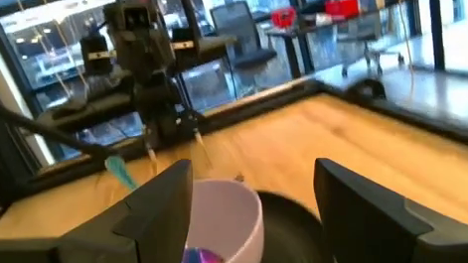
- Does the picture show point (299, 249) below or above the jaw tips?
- below
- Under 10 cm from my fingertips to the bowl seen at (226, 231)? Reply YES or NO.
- NO
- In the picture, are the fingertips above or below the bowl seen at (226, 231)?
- above
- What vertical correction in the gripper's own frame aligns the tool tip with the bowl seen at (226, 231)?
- down: 17.5 cm
